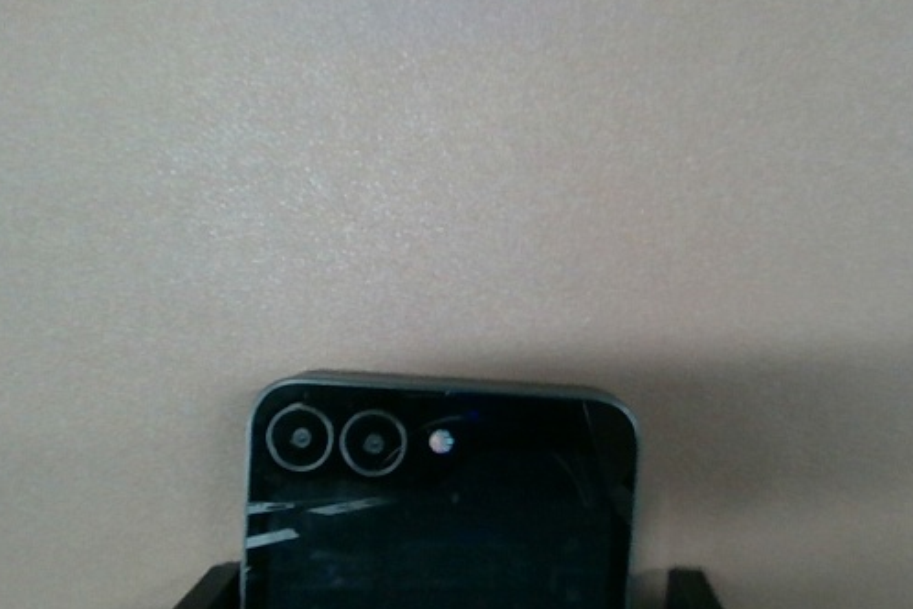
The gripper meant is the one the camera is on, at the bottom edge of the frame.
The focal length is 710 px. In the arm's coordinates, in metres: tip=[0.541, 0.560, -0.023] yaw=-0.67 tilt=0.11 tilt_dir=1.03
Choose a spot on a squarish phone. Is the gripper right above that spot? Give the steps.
Squarish phone: at (437, 573)
Going straight down, the gripper lands at: (465, 587)
Offset right in the image ≈ -0.002 m
Offset up in the image ≈ 0.016 m
Image right, in the arm's axes = (cos(yaw), sin(yaw)) = (cos(-0.67), sin(-0.67)) = (0.784, -0.621)
Image up, in the arm's axes = (-sin(yaw), cos(yaw)) = (0.621, 0.784)
Move = offset right · image right + offset up · image up = -0.002 · (0.784, -0.621) + 0.016 · (0.621, 0.784) = (0.008, 0.014) m
Goal = tip + move = (0.541, 0.560) + (0.008, 0.014) = (0.549, 0.574) m
Distance to move = √(0.008² + 0.014²) = 0.016 m
Lined up (within 0.02 m)? 0.016 < 0.02, so yes
